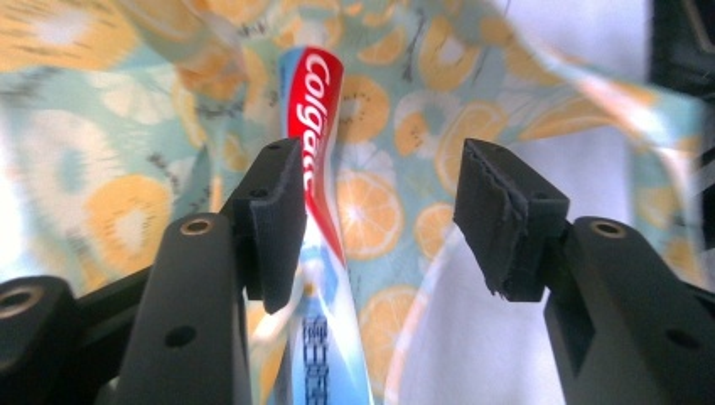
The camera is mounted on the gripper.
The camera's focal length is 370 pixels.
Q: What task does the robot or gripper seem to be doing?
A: It seems to be picking up or placing a Colgate package on or in the patterned fabric.
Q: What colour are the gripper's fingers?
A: The gripper's fingers are black.
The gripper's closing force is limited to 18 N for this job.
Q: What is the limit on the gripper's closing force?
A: The closing force is limited to 18 N.
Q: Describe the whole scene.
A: A black two-fingered gripper is open over a red, white and blue Colgate package. The package rests on light blue-green fabric printed with orange citrus slices. A plain pale surface shows on the right, with something dark in the upper right corner.
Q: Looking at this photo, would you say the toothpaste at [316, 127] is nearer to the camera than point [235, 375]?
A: no
